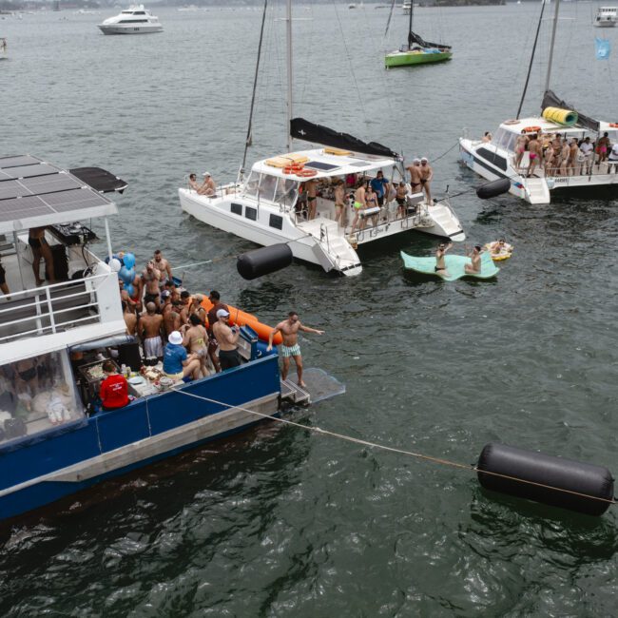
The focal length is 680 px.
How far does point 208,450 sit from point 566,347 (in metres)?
10.4

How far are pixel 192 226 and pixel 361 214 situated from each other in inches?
331

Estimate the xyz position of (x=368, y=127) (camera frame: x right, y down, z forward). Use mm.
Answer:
(4235, -12907, 48500)

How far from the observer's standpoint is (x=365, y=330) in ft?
65.5

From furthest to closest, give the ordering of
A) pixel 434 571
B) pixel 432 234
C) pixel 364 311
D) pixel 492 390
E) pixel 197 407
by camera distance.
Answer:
1. pixel 432 234
2. pixel 364 311
3. pixel 492 390
4. pixel 197 407
5. pixel 434 571

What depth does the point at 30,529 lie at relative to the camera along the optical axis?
12.7m

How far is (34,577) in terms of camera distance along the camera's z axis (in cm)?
1179

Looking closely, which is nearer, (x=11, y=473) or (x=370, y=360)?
(x=11, y=473)

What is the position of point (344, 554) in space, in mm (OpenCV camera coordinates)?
(639, 4404, 12195)

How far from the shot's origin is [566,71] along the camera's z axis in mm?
75562

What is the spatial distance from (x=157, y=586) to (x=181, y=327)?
19.2 ft

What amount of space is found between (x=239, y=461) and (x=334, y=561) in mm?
3357

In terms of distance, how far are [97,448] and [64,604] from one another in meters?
2.82

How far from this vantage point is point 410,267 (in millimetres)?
23438

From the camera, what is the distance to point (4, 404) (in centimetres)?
1236

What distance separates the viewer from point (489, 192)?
2884 centimetres

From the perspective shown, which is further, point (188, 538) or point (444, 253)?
point (444, 253)

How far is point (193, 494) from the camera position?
13.6 m

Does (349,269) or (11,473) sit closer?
(11,473)

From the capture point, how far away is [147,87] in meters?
67.6

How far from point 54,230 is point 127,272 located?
9.10 ft

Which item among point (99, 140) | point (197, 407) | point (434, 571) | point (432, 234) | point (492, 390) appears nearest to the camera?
point (434, 571)

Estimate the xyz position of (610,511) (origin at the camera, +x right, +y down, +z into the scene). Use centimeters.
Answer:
(574, 384, 1295)
